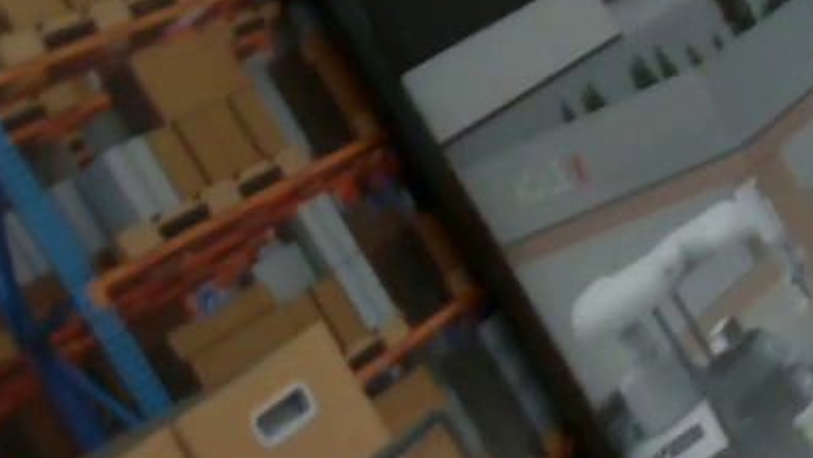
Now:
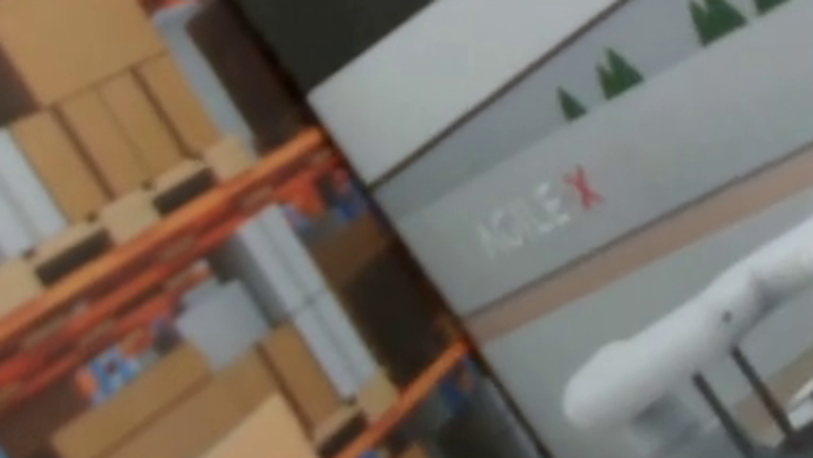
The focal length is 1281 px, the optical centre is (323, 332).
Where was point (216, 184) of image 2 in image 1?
[282, 177]
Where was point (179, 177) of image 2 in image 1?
[257, 172]
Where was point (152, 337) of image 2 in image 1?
[235, 277]
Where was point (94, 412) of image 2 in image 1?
[195, 323]
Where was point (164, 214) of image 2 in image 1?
[246, 196]
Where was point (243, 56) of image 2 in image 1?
[305, 91]
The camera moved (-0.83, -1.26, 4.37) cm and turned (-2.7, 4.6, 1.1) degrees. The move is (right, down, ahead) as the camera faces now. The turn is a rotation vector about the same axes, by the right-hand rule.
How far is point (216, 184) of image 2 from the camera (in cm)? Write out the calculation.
Same point in image 1: (282, 177)
Lens distortion: small
With the camera's turn undone = (282, 177) rotated by (2.7, -4.6, -1.1) degrees = (174, 116)
Shift in y = 116 − 184 = -68 px
Pixels from centre = 116 − 332 = -216 px
Depth = (focal length × move down − pixels from centre × move ahead) / shift = (1281 × (-1.26) − (-216) × 4.37) / (-68) = (-1614.06 − (-943.92)) / (-68) = -670.14 / (-68) = 9.9 cm
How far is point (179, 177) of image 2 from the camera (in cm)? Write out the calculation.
Same point in image 1: (257, 172)
Lens distortion: small
With the camera's turn undone = (257, 172) rotated by (2.7, -4.6, -1.1) degrees = (149, 111)
Shift in y = 111 − 177 = -66 px
Pixels from centre = 111 − 332 = -221 px
Depth = (focal length × move down − pixels from centre × move ahead) / shift = (1281 × (-1.26) − (-221) × 4.37) / (-66) = (-1614.06 − (-965.77)) / (-66) = -648.29 / (-66) = 9.8 cm
